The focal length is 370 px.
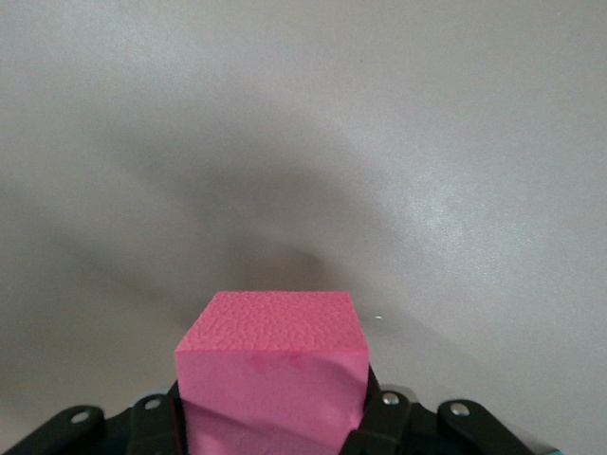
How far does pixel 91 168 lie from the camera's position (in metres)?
0.23

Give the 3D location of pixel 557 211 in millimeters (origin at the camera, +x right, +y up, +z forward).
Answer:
(139, 9, 201)

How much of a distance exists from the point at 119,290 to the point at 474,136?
0.23 meters

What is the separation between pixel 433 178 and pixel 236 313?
0.439 ft

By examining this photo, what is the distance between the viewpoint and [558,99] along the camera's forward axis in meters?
0.19

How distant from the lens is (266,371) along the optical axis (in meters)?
0.11

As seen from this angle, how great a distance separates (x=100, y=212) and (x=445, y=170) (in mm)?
213

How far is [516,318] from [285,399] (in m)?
0.16

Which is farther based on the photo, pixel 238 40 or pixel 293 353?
pixel 238 40

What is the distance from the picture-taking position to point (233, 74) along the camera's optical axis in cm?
21.3

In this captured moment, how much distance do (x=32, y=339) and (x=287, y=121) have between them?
227mm

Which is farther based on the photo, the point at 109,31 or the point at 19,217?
the point at 19,217

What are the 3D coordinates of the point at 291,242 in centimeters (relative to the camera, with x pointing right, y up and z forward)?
(-0.8, -0.8, 22.0)

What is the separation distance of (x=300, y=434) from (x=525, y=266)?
0.529ft

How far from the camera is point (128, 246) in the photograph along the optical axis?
0.765 feet

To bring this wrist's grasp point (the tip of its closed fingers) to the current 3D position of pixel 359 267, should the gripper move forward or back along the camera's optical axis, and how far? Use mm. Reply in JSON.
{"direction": "forward", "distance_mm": 53}

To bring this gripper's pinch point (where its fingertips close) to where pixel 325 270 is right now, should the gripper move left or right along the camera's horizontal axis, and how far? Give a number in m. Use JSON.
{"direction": "right", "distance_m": 0.023}

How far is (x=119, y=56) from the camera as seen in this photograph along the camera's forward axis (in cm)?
22.0

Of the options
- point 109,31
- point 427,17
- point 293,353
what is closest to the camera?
point 293,353

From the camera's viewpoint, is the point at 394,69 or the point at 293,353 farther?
the point at 394,69

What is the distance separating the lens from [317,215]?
0.22 m

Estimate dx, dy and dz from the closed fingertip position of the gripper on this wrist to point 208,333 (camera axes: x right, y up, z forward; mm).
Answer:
(-22, 25, -41)

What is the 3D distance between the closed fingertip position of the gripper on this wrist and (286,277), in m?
0.07

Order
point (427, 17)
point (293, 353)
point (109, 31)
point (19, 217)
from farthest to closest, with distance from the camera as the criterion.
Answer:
point (19, 217), point (109, 31), point (427, 17), point (293, 353)

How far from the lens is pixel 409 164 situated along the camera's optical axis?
20.7cm

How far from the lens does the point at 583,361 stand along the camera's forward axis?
0.682 feet

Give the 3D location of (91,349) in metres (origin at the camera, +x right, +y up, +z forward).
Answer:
(-0.144, -0.081, 0.244)
